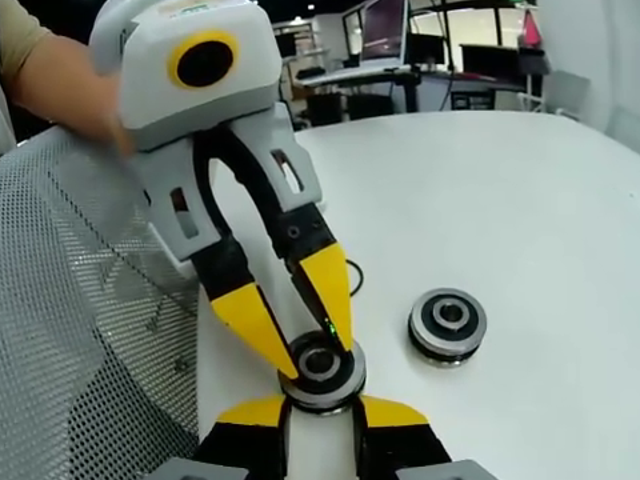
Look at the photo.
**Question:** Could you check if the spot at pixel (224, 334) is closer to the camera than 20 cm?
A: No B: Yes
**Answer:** B

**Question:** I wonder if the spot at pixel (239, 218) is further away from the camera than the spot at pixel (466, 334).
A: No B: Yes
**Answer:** B

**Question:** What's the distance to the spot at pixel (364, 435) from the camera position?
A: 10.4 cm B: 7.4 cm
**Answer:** B

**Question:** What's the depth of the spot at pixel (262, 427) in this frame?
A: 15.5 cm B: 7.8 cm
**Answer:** B

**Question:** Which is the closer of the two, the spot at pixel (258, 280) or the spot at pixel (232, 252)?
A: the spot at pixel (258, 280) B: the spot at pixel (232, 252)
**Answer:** B

